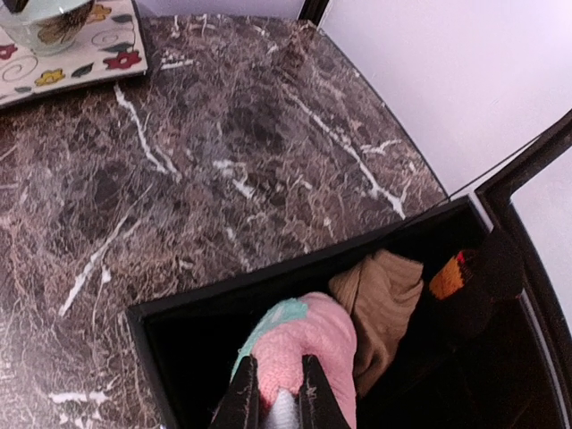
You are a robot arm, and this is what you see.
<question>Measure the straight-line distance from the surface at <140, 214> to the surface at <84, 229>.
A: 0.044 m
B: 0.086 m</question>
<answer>A</answer>
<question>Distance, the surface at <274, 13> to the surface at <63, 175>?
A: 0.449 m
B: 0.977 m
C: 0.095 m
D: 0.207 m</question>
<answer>A</answer>
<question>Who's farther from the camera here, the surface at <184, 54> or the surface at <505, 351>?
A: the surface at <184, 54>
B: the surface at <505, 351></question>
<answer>A</answer>
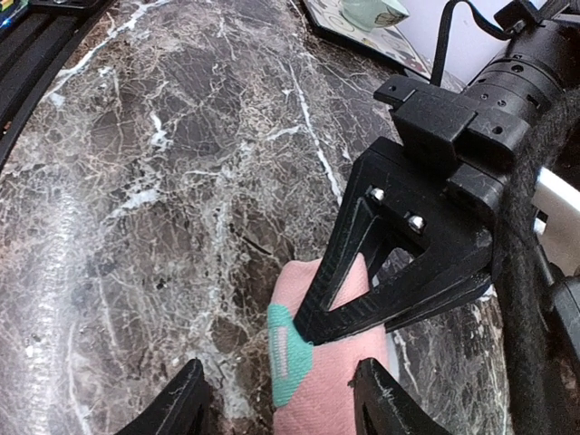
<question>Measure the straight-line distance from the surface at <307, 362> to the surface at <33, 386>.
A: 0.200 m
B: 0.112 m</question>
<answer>B</answer>
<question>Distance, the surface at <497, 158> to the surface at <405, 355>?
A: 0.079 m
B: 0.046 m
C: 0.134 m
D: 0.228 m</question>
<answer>C</answer>
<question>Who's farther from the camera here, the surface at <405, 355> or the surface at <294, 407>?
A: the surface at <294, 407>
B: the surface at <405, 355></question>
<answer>B</answer>
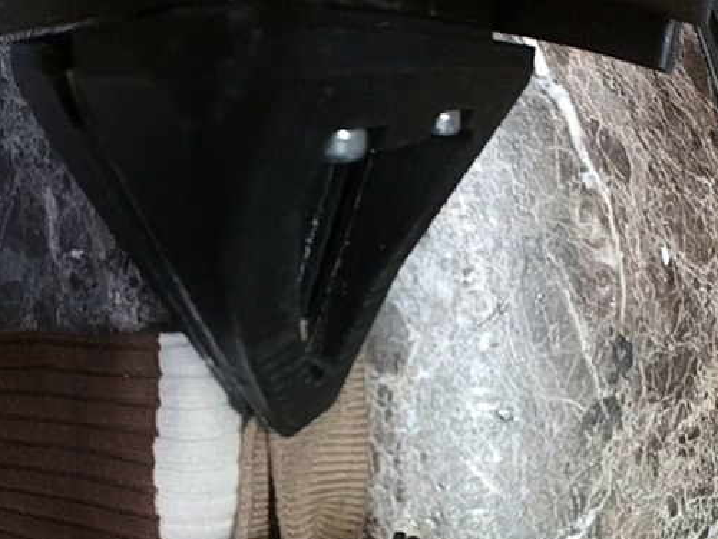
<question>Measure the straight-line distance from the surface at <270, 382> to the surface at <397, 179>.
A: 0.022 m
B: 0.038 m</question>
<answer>B</answer>
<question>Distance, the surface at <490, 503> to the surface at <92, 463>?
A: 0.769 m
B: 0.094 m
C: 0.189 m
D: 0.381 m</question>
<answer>B</answer>
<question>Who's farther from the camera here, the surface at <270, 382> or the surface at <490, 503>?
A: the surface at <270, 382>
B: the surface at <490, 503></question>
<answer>B</answer>
